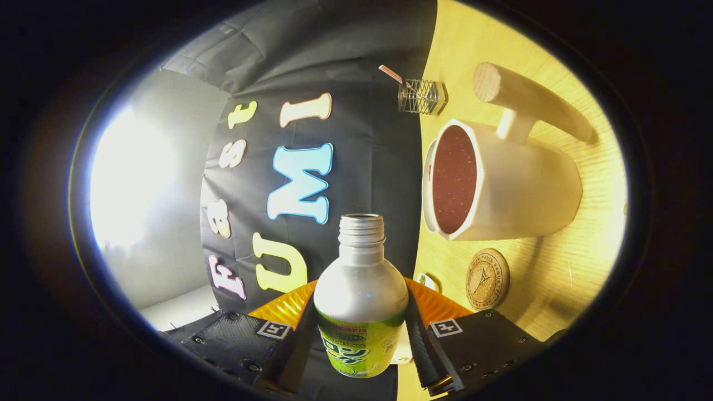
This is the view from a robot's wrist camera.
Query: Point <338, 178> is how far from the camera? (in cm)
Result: 65
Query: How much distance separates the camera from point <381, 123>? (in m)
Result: 0.63
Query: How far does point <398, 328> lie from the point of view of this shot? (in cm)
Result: 10
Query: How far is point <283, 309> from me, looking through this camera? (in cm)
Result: 9
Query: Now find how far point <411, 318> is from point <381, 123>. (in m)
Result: 0.70
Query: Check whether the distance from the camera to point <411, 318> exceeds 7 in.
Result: No
